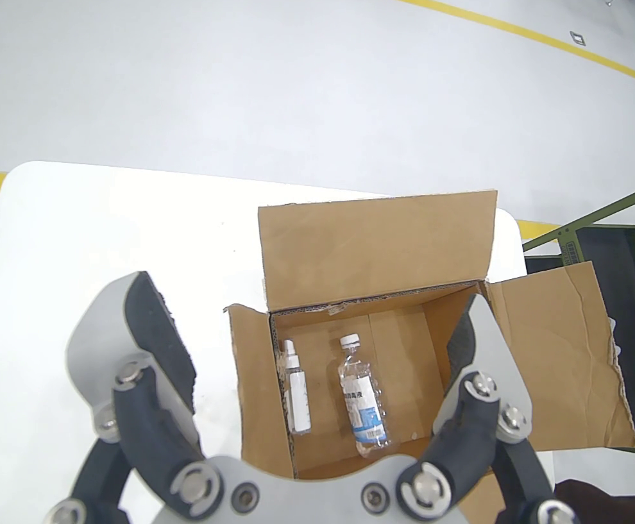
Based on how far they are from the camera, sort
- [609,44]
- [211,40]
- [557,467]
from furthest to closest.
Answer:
[609,44] > [211,40] > [557,467]

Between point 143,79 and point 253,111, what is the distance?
0.480 m

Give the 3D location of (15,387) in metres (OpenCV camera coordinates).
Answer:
(-0.440, 0.181, 0.403)

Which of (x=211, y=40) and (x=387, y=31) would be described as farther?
(x=387, y=31)

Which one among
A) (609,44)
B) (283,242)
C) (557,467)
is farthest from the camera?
(609,44)

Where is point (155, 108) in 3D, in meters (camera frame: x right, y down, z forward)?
(-0.672, -0.636, 1.274)

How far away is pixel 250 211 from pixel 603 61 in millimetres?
3179

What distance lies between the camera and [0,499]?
1.164ft

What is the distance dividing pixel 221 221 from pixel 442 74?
1754 mm

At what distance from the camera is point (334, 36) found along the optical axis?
5.351 ft

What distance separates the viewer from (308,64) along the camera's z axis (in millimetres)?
1532

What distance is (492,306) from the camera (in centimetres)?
41.6

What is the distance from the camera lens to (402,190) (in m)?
1.427

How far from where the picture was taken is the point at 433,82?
169.2cm

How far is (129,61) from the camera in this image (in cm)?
131.4

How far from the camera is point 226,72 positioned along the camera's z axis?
1.408 meters

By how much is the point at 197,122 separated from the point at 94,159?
0.422 metres

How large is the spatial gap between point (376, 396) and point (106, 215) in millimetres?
542

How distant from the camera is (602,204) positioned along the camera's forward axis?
1710 millimetres

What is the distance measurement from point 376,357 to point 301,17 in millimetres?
1819

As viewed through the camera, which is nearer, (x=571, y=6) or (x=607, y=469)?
(x=607, y=469)

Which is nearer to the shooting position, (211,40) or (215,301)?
(215,301)

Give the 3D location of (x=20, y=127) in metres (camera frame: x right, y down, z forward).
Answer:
(-1.147, -0.522, 1.125)
